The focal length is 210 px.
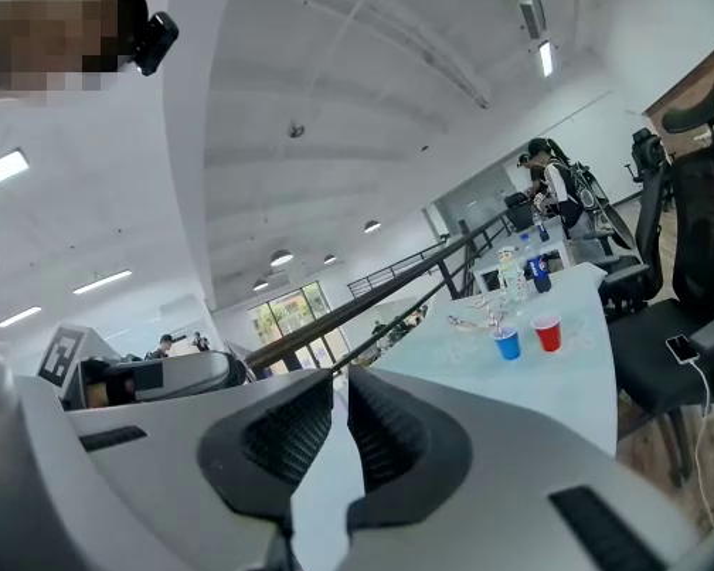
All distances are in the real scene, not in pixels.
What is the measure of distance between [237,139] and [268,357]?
326.9cm

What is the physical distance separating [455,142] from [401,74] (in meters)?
2.854

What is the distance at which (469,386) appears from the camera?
517 millimetres

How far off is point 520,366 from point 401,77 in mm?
4168

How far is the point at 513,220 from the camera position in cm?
309.1

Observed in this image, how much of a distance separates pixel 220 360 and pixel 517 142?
625.6 centimetres

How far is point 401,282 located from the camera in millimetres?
1423

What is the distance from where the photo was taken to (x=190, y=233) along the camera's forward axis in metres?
1.740

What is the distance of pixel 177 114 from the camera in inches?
25.37

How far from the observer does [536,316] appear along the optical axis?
24.33 inches

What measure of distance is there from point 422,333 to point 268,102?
3.279 m

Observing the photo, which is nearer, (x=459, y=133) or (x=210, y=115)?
(x=210, y=115)

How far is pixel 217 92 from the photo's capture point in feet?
5.344

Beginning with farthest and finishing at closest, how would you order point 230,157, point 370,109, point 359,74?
point 370,109, point 230,157, point 359,74

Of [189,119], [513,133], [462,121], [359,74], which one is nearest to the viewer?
[189,119]

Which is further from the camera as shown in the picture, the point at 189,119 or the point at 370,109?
the point at 370,109

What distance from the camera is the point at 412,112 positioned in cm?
357.4

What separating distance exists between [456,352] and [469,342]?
66mm

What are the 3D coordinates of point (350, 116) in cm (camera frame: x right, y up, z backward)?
(-7.0, 293.6, -307.7)

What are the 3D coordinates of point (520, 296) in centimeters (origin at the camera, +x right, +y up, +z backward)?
(64.1, -5.8, -74.2)

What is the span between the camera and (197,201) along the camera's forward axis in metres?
1.378

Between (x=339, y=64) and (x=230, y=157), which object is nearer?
(x=339, y=64)

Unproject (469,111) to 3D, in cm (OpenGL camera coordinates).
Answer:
(291.3, 422.5, -401.1)
